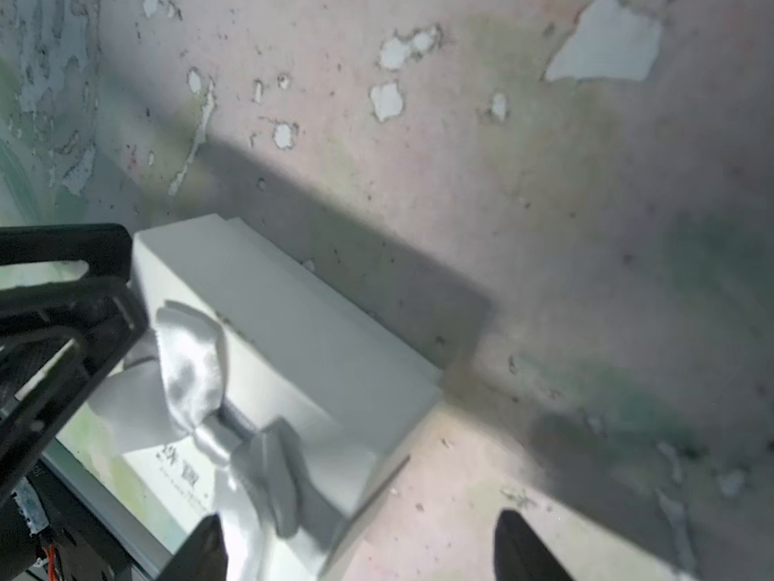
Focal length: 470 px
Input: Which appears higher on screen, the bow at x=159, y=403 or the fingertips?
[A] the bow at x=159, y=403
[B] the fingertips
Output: A
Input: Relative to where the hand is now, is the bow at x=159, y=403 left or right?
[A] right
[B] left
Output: B
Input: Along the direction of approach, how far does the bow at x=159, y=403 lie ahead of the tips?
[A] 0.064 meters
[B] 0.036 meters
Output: B
